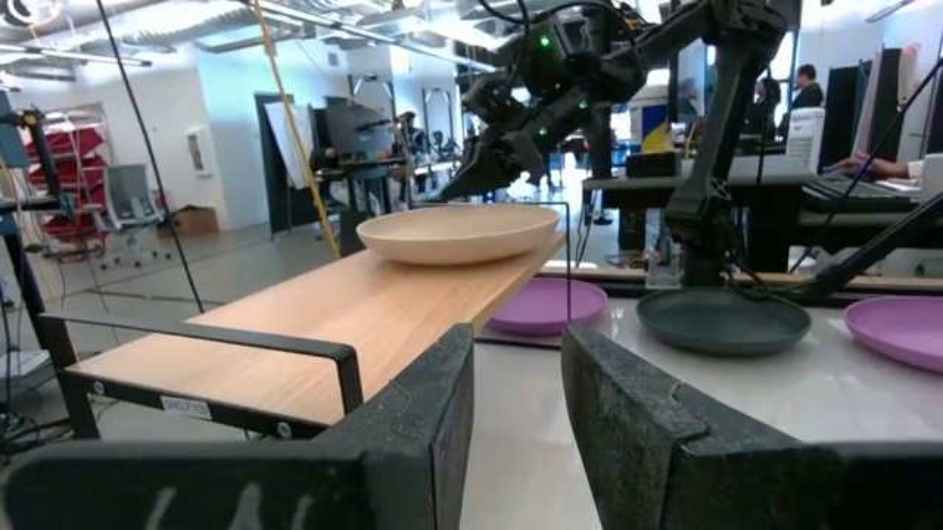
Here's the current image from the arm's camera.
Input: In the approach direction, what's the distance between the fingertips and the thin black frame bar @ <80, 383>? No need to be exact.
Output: I'd say 13 cm.
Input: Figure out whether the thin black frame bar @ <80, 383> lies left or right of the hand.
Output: Left!
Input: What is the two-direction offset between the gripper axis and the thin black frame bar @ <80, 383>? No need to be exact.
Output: The gripper should go 23 cm to the left and 9 cm down.
